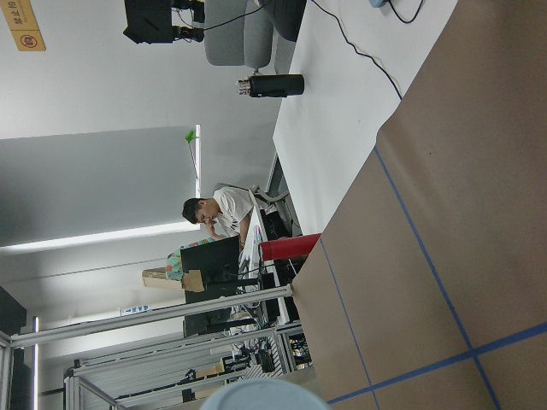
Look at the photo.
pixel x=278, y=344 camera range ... 1918 millimeters
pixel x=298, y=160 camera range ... 1492 millimeters
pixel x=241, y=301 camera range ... 1338 millimeters
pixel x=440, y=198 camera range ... 614 millimeters
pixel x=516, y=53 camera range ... 456 millimeters
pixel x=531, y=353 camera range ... 489 millimeters
